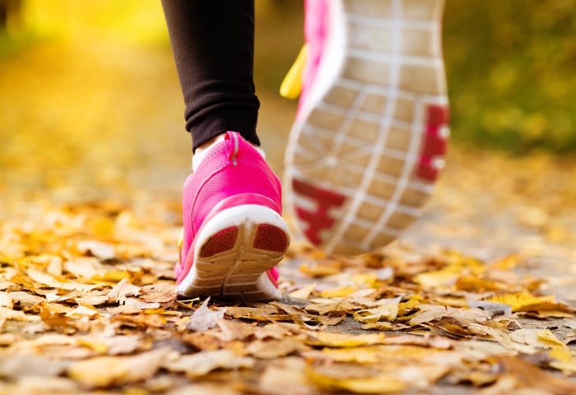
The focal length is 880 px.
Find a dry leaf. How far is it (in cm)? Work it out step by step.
Position in the image: (208, 363)
Edge pixels: (164, 366), (253, 360)
Size in pixels = sqrt((253 - 164)^2 + (366 - 360)^2) = 89 px
Real size: about 5.9 cm
Distance = focal length * real size / size in pixels = 880 * 5.9 / 89 = 58.3 cm
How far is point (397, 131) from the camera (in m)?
0.93
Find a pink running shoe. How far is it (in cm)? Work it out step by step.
Position in the image: (231, 225)
Edge pixels: (228, 299), (236, 133)
Size in pixels = sqrt((236 - 228)^2 + (299 - 133)^2) = 166 px
Real size: about 13.2 cm
Distance = focal length * real size / size in pixels = 880 * 13.2 / 166 = 70.0 cm
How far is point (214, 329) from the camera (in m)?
0.65
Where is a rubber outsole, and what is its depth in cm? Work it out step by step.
Position in the image: (237, 255)
Edge pixels: (180, 298), (279, 216)
Size in pixels = sqrt((279 - 180)^2 + (298 - 216)^2) = 129 px
Real size: about 10.0 cm
Distance = focal length * real size / size in pixels = 880 * 10.0 / 129 = 68.2 cm
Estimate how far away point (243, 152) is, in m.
0.70
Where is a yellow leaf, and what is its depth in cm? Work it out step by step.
Position in the image: (527, 302)
Edge pixels: (487, 299), (565, 306)
Size in pixels = sqrt((565 - 487)^2 + (306 - 299)^2) = 78 px
Real size: about 7.0 cm
Distance = focal length * real size / size in pixels = 880 * 7.0 / 78 = 79.0 cm
